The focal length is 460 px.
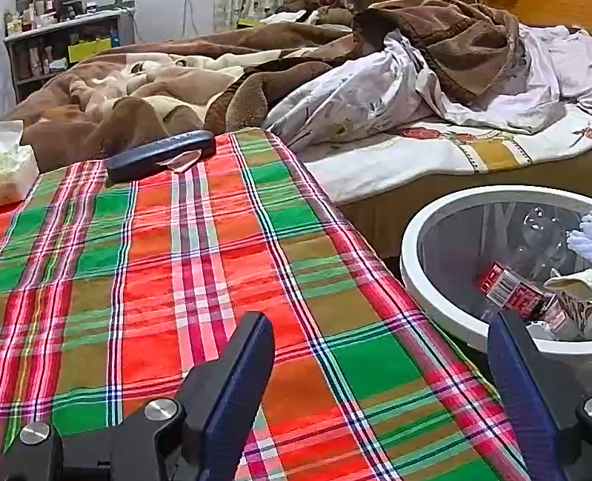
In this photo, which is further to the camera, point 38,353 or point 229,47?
point 229,47

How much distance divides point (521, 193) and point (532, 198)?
0.50 inches

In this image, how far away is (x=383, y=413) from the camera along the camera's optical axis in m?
0.23

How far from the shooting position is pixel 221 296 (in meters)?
0.33

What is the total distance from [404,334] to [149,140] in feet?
1.90

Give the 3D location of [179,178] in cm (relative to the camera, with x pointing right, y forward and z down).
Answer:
(-13.7, 51.9, -6.9)

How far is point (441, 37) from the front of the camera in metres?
1.02

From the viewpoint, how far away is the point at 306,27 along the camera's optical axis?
5.048 feet

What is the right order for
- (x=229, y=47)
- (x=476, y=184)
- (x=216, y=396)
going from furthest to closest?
(x=229, y=47) → (x=476, y=184) → (x=216, y=396)

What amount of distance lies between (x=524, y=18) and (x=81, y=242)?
2.02 meters

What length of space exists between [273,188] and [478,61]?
2.692 ft

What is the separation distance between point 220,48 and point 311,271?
1.44 metres

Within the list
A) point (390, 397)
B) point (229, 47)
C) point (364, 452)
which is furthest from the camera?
point (229, 47)

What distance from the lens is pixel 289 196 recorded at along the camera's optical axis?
1.513 ft

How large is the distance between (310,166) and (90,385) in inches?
23.45

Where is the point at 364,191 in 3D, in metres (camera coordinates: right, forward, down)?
(0.114, 0.750, -0.081)

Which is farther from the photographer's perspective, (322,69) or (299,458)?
(322,69)

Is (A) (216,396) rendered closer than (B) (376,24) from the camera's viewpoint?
Yes

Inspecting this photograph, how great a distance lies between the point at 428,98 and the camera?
958mm

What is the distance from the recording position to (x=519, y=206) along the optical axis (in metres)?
0.42

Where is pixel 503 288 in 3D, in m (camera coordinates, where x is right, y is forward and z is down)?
(0.185, 0.379, 0.046)

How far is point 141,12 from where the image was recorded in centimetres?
240.4

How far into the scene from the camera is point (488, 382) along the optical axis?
0.24 m
